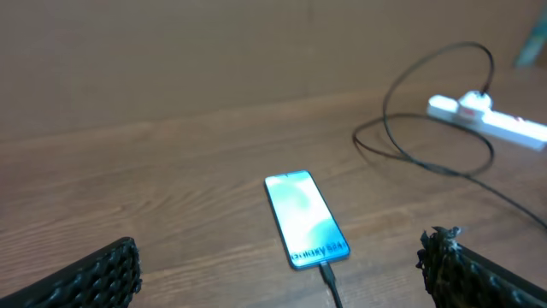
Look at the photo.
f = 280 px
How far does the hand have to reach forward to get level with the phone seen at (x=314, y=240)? 0.194 m
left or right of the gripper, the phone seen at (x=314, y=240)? Right
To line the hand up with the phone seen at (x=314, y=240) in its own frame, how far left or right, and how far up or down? Right 0.050 m / down 0.177 m
